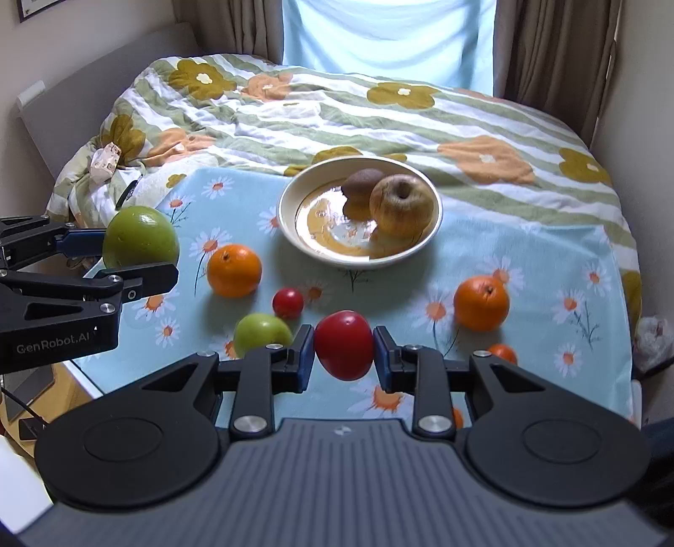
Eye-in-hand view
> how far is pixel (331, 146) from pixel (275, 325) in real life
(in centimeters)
72.8 cm.
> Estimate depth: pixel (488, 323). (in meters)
0.273 m.
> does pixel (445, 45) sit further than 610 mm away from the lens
Yes.
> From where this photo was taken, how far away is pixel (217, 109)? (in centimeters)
107.6 cm.
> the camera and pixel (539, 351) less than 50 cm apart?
Yes.
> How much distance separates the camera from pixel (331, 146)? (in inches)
34.7 in.
